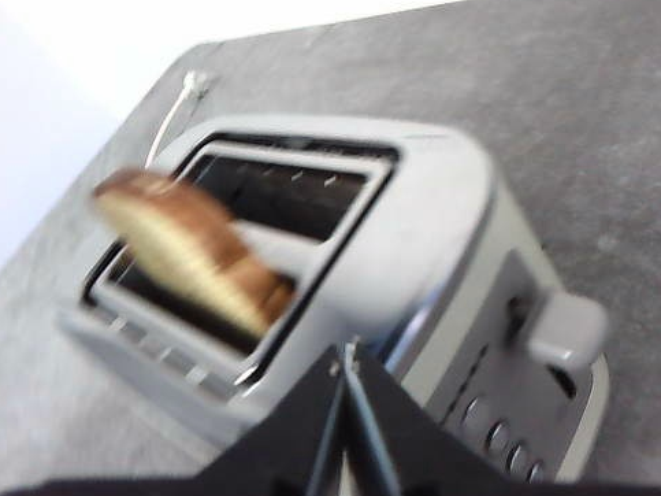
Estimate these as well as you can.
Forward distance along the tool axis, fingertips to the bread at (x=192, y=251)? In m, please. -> 0.116 m
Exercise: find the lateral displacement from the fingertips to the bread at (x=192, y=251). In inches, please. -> Left 2.4 in
